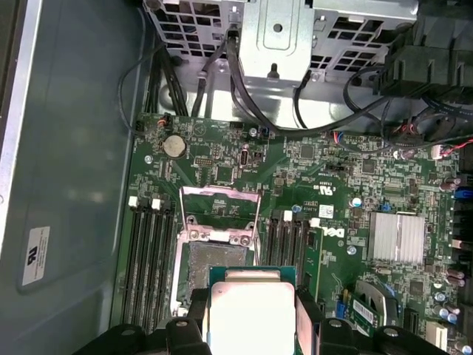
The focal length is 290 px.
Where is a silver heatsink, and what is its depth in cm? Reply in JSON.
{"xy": [396, 234], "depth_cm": 25.6}
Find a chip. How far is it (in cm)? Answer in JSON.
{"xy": [368, 168], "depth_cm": 27.1}
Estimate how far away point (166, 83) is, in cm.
29.5
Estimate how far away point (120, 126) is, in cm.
24.7
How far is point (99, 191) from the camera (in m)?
0.22
